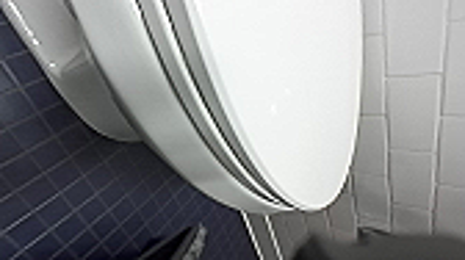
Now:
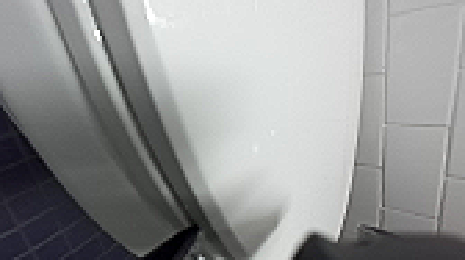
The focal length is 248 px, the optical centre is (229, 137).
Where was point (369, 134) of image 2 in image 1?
[372, 87]
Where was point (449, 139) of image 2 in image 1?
[442, 85]
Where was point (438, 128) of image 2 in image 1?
[432, 76]
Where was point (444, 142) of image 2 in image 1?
[438, 87]
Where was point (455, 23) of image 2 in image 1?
out of view
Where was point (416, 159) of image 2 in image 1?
[415, 104]
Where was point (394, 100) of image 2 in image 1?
[392, 56]
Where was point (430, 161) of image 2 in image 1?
[427, 106]
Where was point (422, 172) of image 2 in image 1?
[420, 116]
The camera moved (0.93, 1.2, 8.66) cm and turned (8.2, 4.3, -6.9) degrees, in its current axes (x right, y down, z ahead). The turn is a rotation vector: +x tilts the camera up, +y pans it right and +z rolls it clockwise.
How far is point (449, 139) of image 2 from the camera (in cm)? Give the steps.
In image 1: (442, 85)
Lens distortion: small
Without the rotation = (442, 85) rotated by (-8.2, -4.3, 6.9) degrees = (412, 146)
Parallax in x = 412 − 449 = -37 px
Pixels from centre = 412 − 229 = 183 px
Depth = (focal length × move right − pixels from centre × move ahead) / parallax = (248 × 0.93 − 183 × 8.66) / (-37) = (230.64 − 1584.78) / (-37) = -1354.14 / (-37) = 36.6 cm
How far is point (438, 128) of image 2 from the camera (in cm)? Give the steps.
In image 1: (432, 76)
Lens distortion: small
Without the rotation = (432, 76) rotated by (-8.2, -4.3, 6.9) degrees = (403, 137)
Parallax in x = 403 − 438 = -35 px
Pixels from centre = 403 − 229 = 174 px
Depth = (focal length × move right − pixels from centre × move ahead) / parallax = (248 × 0.93 − 174 × 8.66) / (-35) = (230.64 − 1506.84) / (-35) = -1276.2 / (-35) = 36.5 cm
